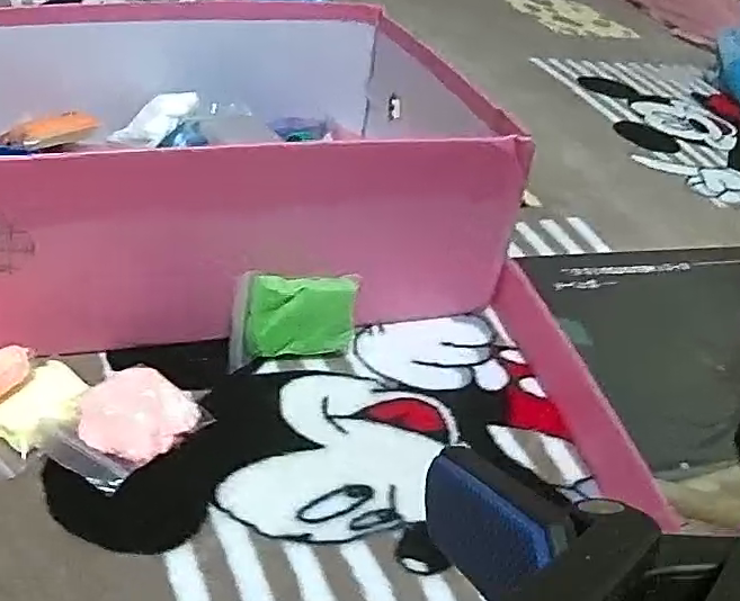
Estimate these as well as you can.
Of the two, the green packet at x=297, y=312 and the spot at pixel x=113, y=90, which is closest to the camera? Reply in plain English. The green packet at x=297, y=312, I think.
how far away is the green packet at x=297, y=312 from the spot at pixel x=528, y=359
Reply in plain English. Straight line: 5.2 in.
Which one is closer to the lens, the spot at pixel x=707, y=331 or the spot at pixel x=96, y=334, in this image? Reply in plain English. The spot at pixel x=96, y=334.
